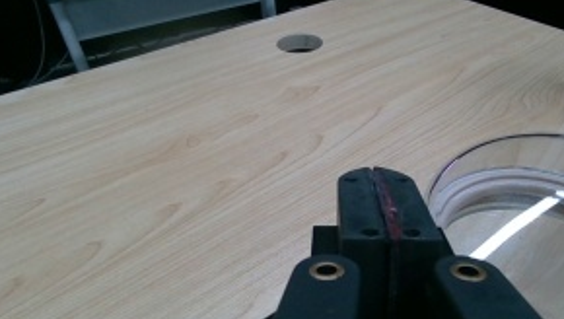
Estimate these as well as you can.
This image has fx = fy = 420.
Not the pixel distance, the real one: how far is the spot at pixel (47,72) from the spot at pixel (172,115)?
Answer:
The distance from the spot at pixel (47,72) to the spot at pixel (172,115) is 151.3 cm.
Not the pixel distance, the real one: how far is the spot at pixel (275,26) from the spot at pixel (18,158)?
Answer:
The distance from the spot at pixel (275,26) to the spot at pixel (18,158) is 29.6 cm.
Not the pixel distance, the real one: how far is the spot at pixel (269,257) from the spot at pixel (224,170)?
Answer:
The distance from the spot at pixel (269,257) to the spot at pixel (224,170) is 8.7 cm.
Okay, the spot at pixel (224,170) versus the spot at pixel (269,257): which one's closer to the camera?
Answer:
Comparing the spot at pixel (224,170) and the spot at pixel (269,257), the smaller distance from the camera belongs to the spot at pixel (269,257).
